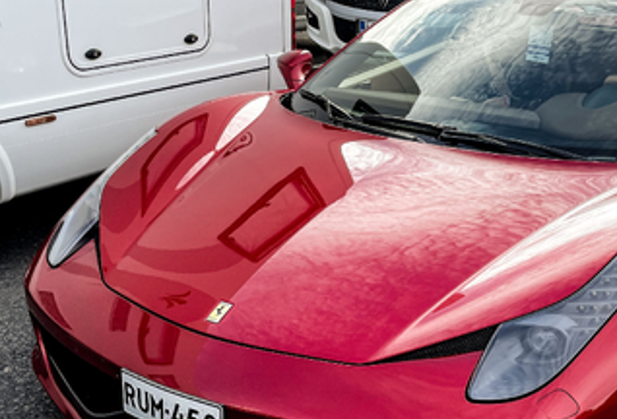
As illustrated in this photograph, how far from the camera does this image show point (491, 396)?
202 cm

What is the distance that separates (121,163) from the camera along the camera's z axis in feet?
10.4

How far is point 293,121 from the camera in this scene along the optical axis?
129 inches

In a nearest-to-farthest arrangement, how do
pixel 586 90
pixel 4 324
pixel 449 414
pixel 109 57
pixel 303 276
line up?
pixel 449 414 → pixel 303 276 → pixel 586 90 → pixel 4 324 → pixel 109 57

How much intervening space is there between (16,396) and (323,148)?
1247 mm

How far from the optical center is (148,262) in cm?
254

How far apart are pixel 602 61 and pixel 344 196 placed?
1039mm

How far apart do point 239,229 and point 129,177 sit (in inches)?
23.2

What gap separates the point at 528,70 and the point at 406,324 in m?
1.32

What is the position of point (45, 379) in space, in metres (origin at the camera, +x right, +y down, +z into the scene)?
(-0.70, 0.45, 2.66)

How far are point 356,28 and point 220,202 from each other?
4.85m

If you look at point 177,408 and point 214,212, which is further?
point 214,212

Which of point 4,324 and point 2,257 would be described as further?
point 2,257

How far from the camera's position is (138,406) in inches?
88.9

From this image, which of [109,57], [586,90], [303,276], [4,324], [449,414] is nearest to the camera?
[449,414]

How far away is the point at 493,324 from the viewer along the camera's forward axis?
7.03 feet

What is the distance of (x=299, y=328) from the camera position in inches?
86.3

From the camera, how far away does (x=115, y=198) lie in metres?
2.92

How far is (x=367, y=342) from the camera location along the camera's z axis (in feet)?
6.99

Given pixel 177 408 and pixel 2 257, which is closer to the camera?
pixel 177 408

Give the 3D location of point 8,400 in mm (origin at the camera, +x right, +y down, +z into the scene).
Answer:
(-937, 600, 3127)

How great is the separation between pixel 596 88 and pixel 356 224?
39.8 inches

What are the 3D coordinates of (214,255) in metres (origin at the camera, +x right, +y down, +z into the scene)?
(-0.24, 0.12, 2.50)
